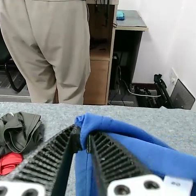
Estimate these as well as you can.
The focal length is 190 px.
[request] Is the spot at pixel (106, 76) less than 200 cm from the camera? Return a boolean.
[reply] True
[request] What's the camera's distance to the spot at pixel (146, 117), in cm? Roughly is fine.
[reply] Looks like 60 cm.
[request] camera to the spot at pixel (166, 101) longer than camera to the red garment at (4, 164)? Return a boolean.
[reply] True
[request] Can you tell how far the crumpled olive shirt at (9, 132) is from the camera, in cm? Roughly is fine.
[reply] 48 cm.
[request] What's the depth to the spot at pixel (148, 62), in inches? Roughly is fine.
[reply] 62 in or so.
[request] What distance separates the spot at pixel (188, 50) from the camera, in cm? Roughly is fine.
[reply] Roughly 126 cm from the viewpoint.
